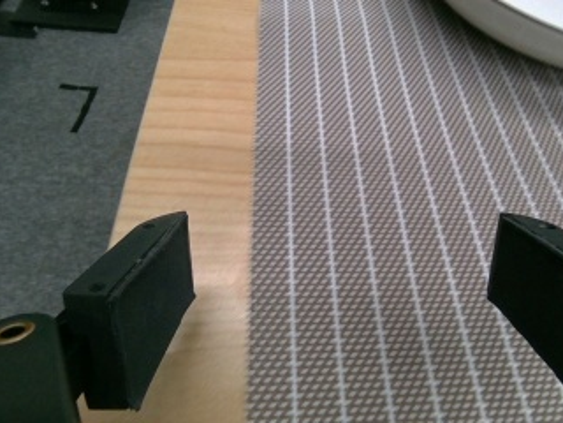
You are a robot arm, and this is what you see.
- Verify: the point at (336, 111) has smaller depth from the camera than the point at (438, 219).
= No
- What's the depth to the point at (294, 240) (cm)? Just the number.
= 12.5
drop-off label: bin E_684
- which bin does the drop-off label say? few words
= Bin E_684
- Depth estimate for the point at (500, 203), please. I need it in cm. Just the number.
= 13.5
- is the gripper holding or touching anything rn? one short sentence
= No, there's nothing between the gripper's fingers.
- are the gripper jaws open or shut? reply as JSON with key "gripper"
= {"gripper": "open"}
- In this picture, how far from the camera is the mat at (393, 177) (cm)? Just the number.
= 13.9
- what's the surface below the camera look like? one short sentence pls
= It's a light wood surface partly covered by a grey woven material with white stripes.
